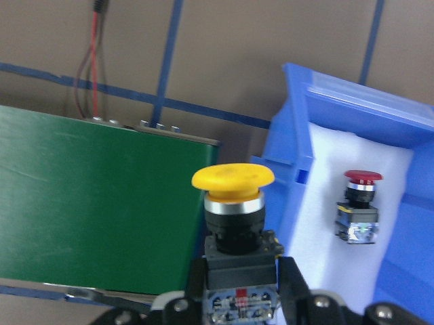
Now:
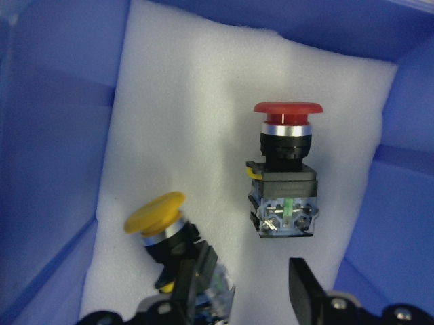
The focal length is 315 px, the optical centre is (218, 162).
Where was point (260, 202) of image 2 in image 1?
[349, 225]
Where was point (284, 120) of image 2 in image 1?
[362, 182]
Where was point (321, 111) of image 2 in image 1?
[381, 178]
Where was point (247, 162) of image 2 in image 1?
[337, 202]
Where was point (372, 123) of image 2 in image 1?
[400, 182]
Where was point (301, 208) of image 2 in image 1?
[369, 228]
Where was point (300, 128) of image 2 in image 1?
[370, 186]
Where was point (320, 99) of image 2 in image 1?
[375, 169]
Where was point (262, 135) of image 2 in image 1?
[348, 188]
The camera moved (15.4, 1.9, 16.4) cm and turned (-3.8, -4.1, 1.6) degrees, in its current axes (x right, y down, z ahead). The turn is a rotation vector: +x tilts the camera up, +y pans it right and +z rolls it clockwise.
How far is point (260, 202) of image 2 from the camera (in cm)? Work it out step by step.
In image 1: (349, 225)
Lens distortion: small
Corrected for the turn = (349, 225) rotated by (3.8, 4.1, -1.6) degrees = (376, 201)
Shift in x = 376 - 260 = 116 px
Pixels from centre = 376 - 218 = 158 px
Depth = (focal length * move right - pixels from centre * move ahead) / shift = (315 * 15.4 - 158 * 16.4) / 116 = (4851 - 2591.2) / 116 = 2259.8 / 116 = 19.5 cm
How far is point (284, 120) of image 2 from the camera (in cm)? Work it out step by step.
In image 1: (362, 182)
Lens distortion: small
Corrected for the turn = (362, 182) rotated by (3.8, 4.1, -1.6) degrees = (390, 157)
Shift in x = 390 - 284 = 106 px
Pixels from centre = 390 - 218 = 172 px
Depth = (focal length * move right - pixels from centre * move ahead) / shift = (315 * 15.4 - 172 * 16.4) / 106 = (4851 - 2820.8) / 106 = 2030.2 / 106 = 19.2 cm
